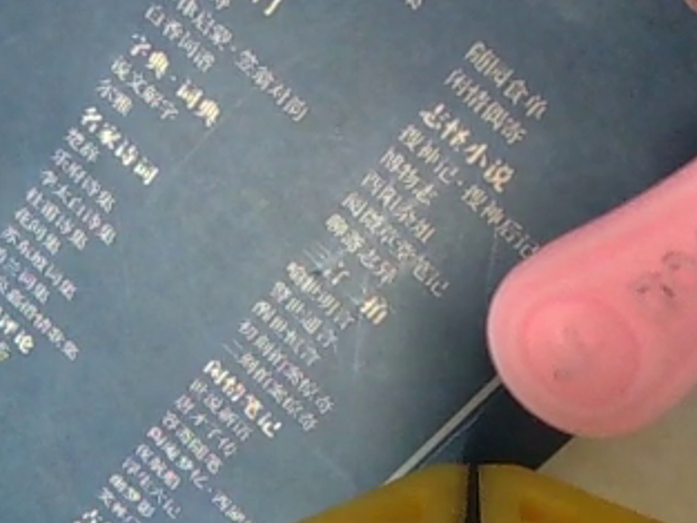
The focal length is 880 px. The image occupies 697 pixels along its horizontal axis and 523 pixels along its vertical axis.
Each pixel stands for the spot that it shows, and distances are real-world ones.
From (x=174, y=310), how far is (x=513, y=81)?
51 mm

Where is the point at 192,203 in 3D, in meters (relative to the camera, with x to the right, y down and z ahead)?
(-0.018, -0.007, 0.106)

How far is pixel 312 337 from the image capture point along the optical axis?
10.5cm

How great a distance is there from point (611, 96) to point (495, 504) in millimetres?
40

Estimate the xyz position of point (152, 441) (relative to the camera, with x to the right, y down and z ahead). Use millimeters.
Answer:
(-24, 23, 118)

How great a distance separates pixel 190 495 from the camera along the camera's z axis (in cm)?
11.8

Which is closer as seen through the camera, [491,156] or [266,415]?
[491,156]

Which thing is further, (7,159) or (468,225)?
(7,159)

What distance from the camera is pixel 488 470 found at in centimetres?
8.9

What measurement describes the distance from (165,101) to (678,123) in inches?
2.27

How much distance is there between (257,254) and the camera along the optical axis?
10.5 centimetres

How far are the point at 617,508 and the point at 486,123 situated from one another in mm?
40

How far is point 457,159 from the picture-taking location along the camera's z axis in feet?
0.302

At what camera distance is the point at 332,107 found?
96mm

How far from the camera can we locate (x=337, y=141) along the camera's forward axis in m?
0.097

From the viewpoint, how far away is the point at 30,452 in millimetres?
126

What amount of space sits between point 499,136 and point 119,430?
64mm

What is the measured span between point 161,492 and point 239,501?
11 millimetres

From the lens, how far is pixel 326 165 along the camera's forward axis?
0.322 ft

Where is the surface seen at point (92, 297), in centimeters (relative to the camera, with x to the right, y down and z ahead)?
(-3.2, 0.4, 11.6)
